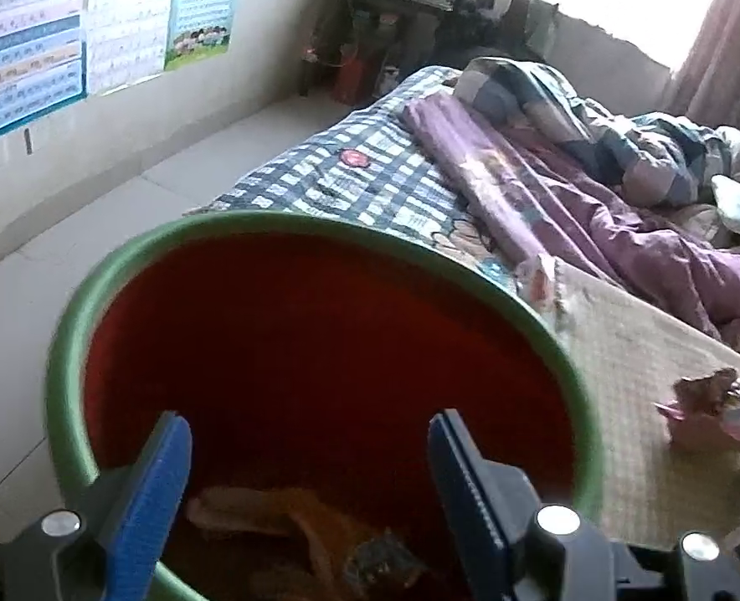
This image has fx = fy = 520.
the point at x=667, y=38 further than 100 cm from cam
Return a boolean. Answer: true
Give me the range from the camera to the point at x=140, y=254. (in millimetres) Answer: 214 mm
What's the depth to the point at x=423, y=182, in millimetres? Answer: 1227 mm
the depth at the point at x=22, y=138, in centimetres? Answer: 116.2 cm
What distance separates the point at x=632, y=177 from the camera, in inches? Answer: 55.5 in
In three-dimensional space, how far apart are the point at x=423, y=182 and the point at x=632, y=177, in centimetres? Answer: 71.4 cm
